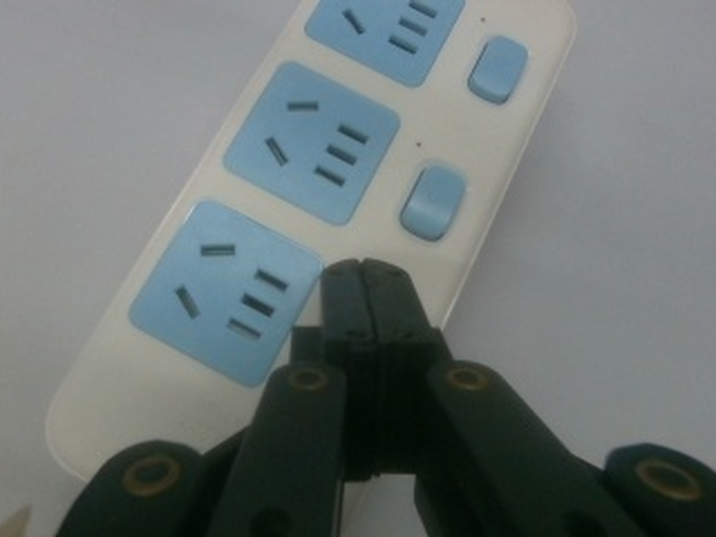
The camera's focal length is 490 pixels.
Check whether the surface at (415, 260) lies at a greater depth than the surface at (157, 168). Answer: No.
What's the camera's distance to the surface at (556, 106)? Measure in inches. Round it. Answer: 6
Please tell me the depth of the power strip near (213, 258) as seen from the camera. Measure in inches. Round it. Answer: 4
